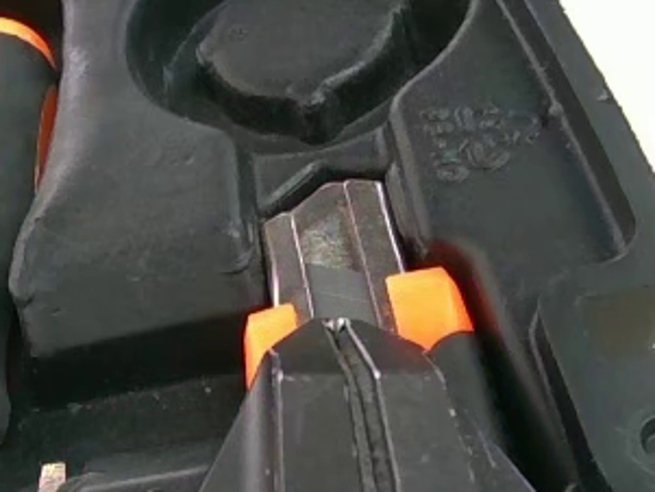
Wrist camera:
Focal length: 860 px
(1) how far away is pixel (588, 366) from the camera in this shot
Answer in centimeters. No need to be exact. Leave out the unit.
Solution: 9
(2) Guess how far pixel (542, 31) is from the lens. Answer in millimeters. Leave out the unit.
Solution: 121
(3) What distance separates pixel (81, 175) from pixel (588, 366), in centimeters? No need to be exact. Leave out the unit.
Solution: 8
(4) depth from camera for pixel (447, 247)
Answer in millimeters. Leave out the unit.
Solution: 111
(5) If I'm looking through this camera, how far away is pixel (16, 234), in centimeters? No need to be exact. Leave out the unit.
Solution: 13
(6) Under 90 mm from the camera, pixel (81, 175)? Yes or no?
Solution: no
